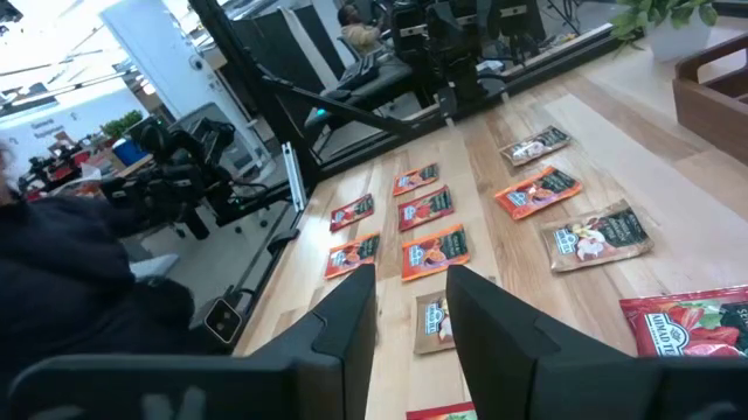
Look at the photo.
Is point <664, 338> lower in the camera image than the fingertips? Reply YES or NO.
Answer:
YES
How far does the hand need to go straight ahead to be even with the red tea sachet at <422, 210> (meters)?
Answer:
0.379
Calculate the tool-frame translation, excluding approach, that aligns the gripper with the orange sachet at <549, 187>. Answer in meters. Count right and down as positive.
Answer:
0.176, 0.062
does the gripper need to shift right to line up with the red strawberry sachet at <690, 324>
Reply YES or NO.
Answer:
YES
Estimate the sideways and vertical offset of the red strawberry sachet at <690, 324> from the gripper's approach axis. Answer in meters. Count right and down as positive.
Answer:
0.182, 0.090
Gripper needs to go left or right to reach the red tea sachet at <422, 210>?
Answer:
right
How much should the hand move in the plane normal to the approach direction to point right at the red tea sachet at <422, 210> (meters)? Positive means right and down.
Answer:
0.051, 0.121
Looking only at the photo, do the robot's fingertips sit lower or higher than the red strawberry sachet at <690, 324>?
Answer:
higher
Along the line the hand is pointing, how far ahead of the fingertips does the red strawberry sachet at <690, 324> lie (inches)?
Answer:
3.8
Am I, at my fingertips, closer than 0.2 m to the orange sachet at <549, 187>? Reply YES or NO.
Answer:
NO
